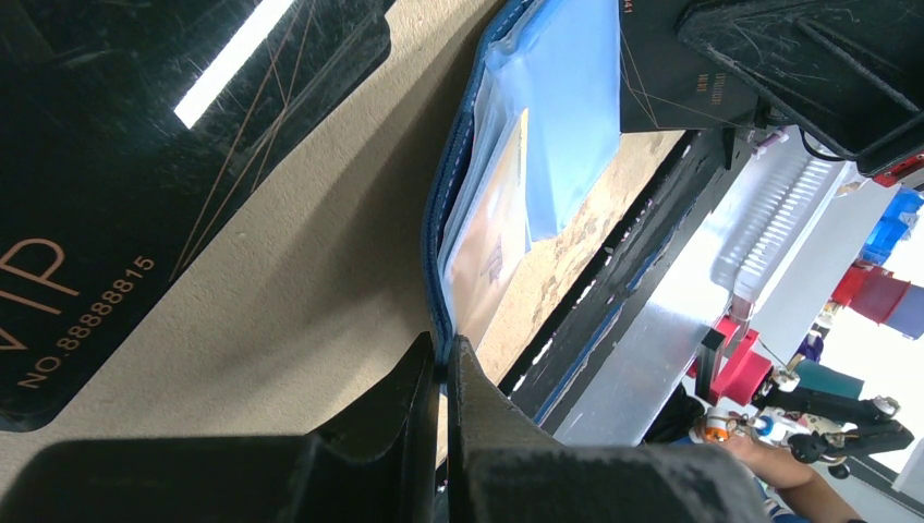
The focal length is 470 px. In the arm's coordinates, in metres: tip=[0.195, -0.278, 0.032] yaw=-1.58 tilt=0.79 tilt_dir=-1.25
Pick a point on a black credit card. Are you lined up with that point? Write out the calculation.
Black credit card: at (676, 76)
Spot straight below the gripper: (392, 302)
Error right in the picture ~ 0.120 m
Error up in the picture ~ 0.062 m
Picture right, in the arm's axes = (cos(yaw), sin(yaw)) = (cos(-1.58), sin(-1.58)) = (-0.009, -1.000)
Picture up, in the arm's axes = (-sin(yaw), cos(yaw)) = (1.000, -0.009)
Move = error right * picture right + error up * picture up = 0.120 * (-0.009, -1.000) + 0.062 * (1.000, -0.009) = (0.061, -0.121) m
Target = tip + move = (0.195, -0.278) + (0.061, -0.121) = (0.256, -0.399) m
Length of the move = sqrt(0.061**2 + (-0.121)**2) = 0.136 m
Lined up (within 0.02 m)? 0.136 >= 0.02, so no
